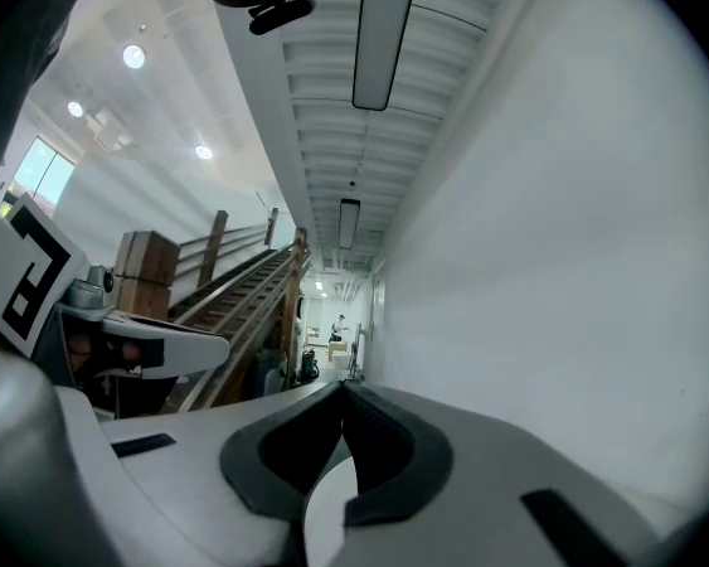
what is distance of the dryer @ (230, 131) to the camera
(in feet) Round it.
I can't find the dryer in this picture.
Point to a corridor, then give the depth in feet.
(339, 328), 13 feet
